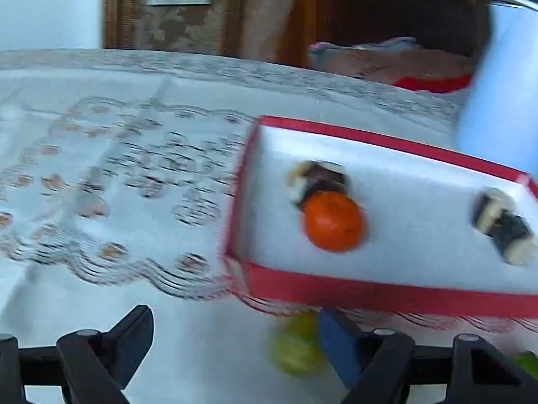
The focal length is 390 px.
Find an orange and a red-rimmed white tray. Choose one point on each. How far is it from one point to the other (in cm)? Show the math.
Orange: pixel (334, 219), depth ≈ 24.8 cm
Red-rimmed white tray: pixel (423, 259), depth ≈ 26.9 cm
Offset across the image ≈ 8.3 cm
Depth offset = 26.9 - 24.8 = 2.1 cm
Straight-line distance = √(offset across the image² + depth offset²) = √(8.3² + 2.1²) = 8.6 cm
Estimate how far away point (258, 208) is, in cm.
29.2
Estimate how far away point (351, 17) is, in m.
1.214
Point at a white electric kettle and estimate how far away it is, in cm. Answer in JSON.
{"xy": [512, 119], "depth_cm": 38.1}
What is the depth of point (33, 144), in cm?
33.9
